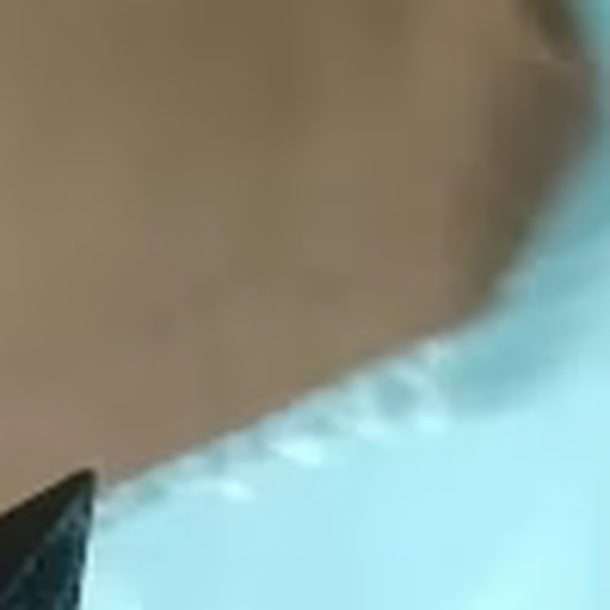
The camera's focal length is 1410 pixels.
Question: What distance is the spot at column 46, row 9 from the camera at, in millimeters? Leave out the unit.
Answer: 284

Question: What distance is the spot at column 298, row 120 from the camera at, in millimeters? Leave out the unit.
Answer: 265

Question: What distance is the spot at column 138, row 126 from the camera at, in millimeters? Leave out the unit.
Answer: 283

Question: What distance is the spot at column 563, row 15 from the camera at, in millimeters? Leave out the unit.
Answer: 233

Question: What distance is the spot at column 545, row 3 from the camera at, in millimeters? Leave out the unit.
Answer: 234

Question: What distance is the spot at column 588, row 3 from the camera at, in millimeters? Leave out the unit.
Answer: 231

